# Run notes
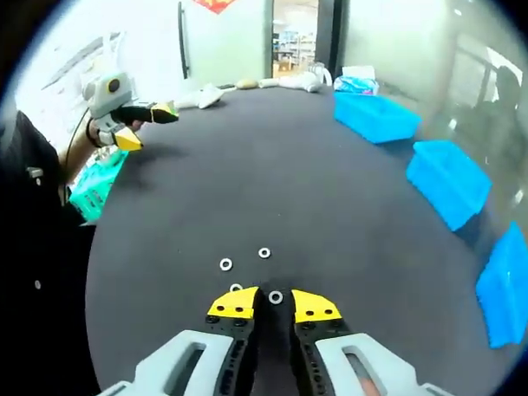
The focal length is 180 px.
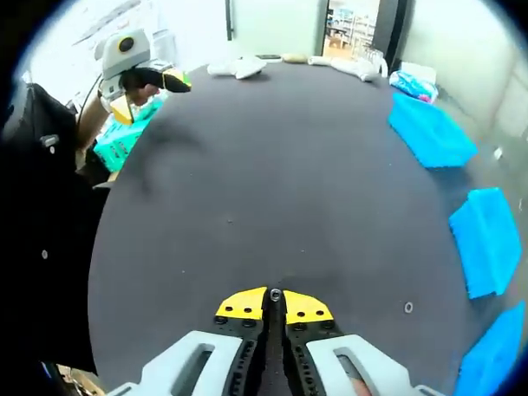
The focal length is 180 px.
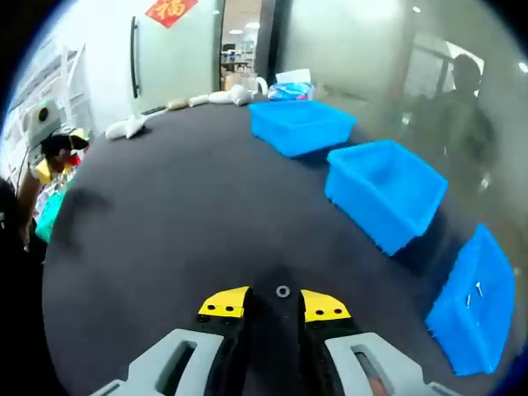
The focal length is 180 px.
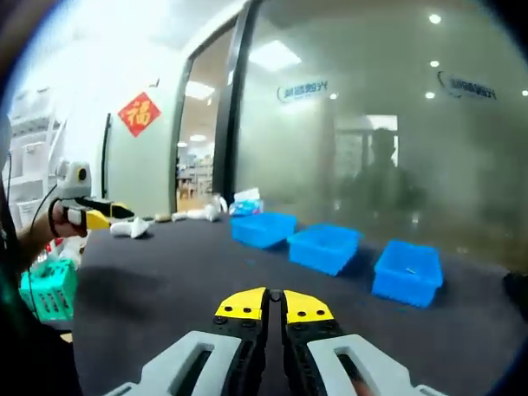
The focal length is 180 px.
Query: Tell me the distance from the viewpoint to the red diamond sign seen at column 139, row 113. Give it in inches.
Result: Roughly 51.1 inches.
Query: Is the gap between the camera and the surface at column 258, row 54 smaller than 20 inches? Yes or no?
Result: No.
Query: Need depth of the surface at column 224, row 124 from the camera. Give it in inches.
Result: Roughly 36.1 inches.
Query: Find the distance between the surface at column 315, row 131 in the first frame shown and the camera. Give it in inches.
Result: Roughly 10.8 inches.
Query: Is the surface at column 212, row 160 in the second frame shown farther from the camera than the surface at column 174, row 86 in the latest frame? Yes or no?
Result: No.
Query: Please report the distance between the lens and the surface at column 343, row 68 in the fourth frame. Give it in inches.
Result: Roughly 19.8 inches.
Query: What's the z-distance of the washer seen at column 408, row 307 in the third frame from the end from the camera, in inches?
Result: Roughly 3.8 inches.
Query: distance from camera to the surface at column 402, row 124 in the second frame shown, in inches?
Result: Roughly 8.1 inches.
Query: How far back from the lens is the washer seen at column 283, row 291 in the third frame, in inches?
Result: Roughly 5.0 inches.
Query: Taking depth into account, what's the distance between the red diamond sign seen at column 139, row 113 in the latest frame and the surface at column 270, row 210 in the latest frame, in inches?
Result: Roughly 61.0 inches.
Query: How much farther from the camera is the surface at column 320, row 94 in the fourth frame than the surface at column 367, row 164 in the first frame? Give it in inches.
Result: 14.6 inches.
